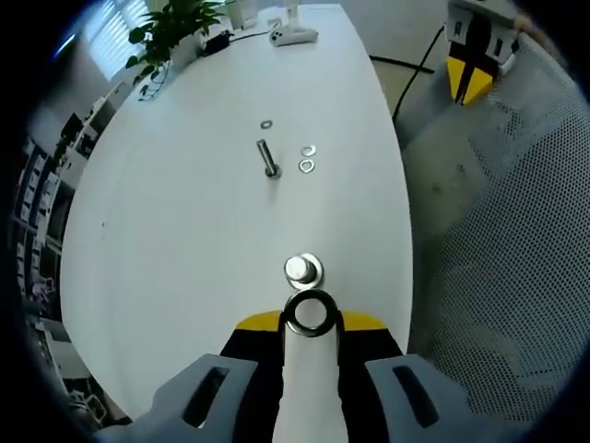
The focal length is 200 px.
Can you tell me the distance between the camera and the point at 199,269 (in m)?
0.21

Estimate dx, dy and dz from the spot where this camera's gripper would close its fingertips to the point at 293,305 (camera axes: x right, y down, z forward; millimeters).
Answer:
(-7, 6, 3)

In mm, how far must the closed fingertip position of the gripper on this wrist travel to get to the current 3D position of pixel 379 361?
76

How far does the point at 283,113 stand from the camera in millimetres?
273

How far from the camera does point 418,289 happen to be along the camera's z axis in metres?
0.19

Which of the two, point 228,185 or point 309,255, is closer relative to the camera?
point 309,255

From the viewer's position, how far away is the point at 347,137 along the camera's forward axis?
9.68 inches

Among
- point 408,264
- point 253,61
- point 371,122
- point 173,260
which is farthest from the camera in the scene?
point 253,61

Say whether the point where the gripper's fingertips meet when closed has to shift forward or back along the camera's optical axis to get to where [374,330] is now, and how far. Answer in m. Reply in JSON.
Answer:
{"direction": "back", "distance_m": 0.048}

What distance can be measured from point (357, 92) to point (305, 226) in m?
0.26

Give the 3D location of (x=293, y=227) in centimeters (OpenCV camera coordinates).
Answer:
(-1.5, 0.4, 21.5)

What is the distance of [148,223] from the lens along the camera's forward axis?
0.790ft

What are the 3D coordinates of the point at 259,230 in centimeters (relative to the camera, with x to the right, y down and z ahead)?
(-5.5, 0.7, 21.8)

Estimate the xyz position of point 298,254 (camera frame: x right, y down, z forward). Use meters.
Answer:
(-0.010, 0.032, 0.206)

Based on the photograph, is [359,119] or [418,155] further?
[359,119]

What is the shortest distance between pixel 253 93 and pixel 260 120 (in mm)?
95

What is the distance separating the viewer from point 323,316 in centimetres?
18.4

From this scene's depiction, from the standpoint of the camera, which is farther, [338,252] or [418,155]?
[418,155]

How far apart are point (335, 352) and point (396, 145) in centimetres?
27.0

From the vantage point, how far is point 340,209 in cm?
21.6

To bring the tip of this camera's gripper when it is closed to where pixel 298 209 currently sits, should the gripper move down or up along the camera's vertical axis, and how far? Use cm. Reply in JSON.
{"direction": "up", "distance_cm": 6.8}

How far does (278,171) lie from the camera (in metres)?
0.24

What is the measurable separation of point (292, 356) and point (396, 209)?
202 millimetres

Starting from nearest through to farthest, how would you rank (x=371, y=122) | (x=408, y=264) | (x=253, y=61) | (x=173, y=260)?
(x=408, y=264) → (x=173, y=260) → (x=371, y=122) → (x=253, y=61)

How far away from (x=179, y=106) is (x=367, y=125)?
441 mm

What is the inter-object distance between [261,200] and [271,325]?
167 mm

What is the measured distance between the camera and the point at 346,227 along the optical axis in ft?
0.69
